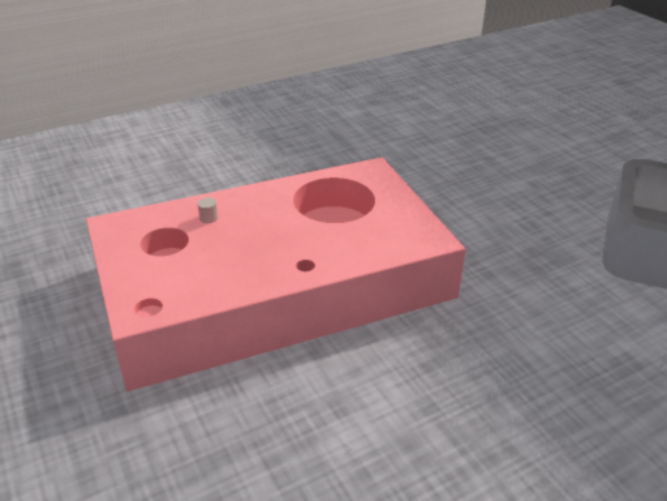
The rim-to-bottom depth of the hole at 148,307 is 0.5 centimetres.
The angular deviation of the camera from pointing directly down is 52 deg.
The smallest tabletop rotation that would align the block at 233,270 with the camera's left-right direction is 22 deg.
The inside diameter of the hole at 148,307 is 1.4 centimetres.
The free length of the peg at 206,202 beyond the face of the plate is 1.1 centimetres.
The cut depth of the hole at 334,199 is 2.2 centimetres.
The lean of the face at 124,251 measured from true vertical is 90 deg.
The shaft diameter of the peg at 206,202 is 1.1 centimetres.
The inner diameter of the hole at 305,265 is 1.0 centimetres.
